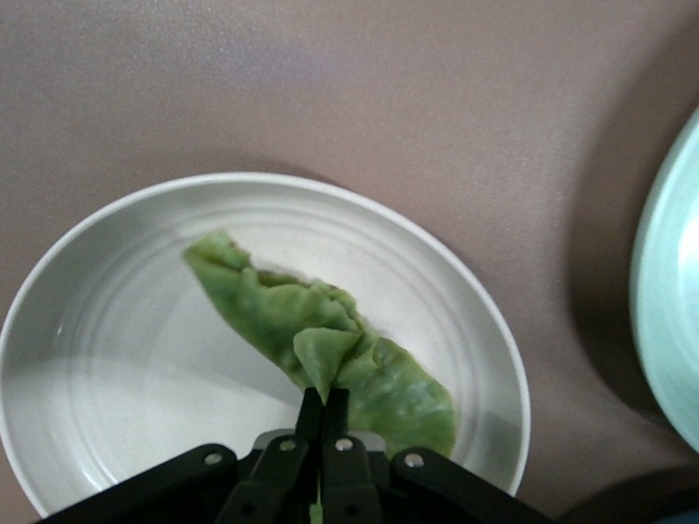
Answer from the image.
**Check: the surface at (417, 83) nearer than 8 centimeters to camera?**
No.

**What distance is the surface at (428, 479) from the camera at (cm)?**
I'd say 10 centimeters.

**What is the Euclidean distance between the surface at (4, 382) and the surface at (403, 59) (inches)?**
Approximately 7 inches.

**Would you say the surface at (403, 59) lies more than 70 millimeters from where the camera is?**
Yes.

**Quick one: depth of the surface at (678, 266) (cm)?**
Estimated at 15 centimeters.

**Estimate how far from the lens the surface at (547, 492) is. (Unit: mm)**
191 millimeters, roughly.

